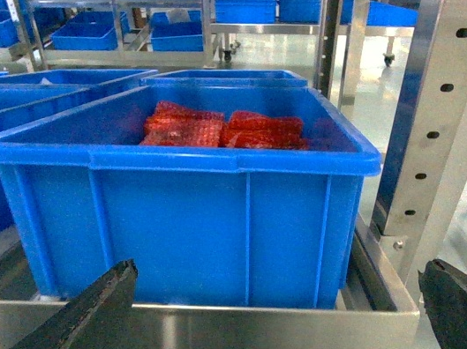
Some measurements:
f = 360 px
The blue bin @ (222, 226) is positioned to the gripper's left.
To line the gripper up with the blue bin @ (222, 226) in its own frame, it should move 1.2 inches to the left and 4.6 inches down.
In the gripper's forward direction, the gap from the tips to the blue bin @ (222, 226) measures 7.2 inches.
